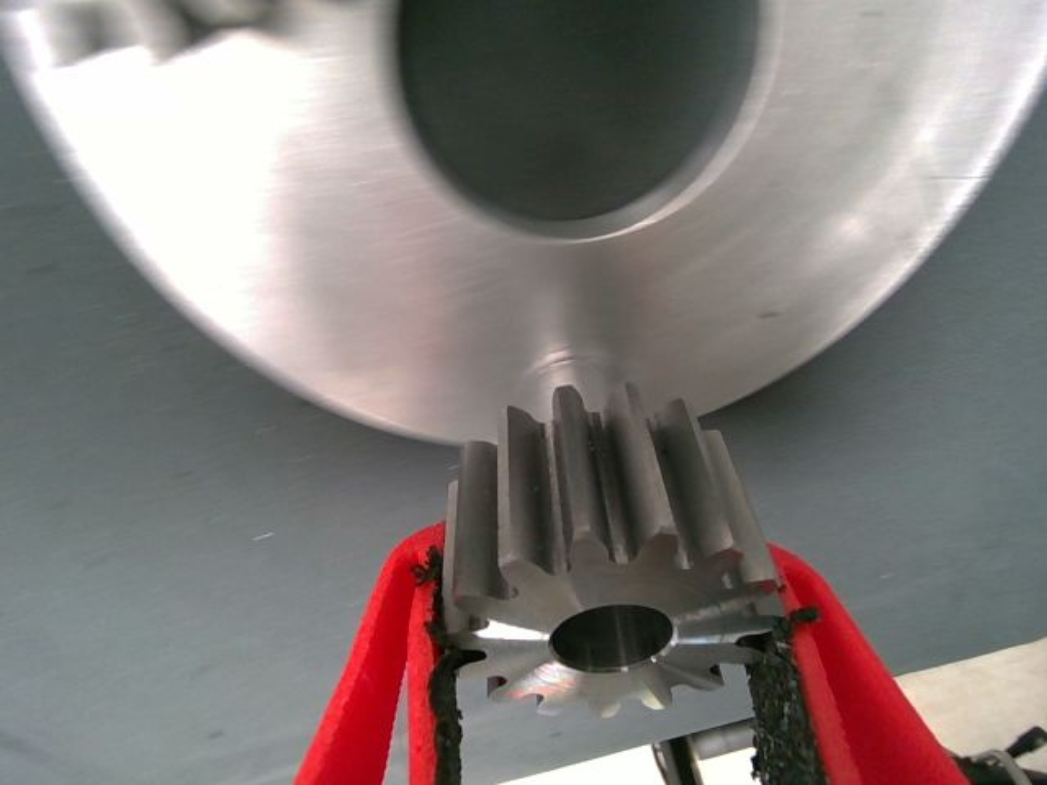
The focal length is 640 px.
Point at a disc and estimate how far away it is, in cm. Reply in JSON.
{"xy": [437, 211], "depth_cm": 9.1}
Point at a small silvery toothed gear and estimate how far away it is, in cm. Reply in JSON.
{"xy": [609, 571], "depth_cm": 7.0}
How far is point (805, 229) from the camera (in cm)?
10.0
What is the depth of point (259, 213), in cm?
8.8
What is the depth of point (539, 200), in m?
0.10
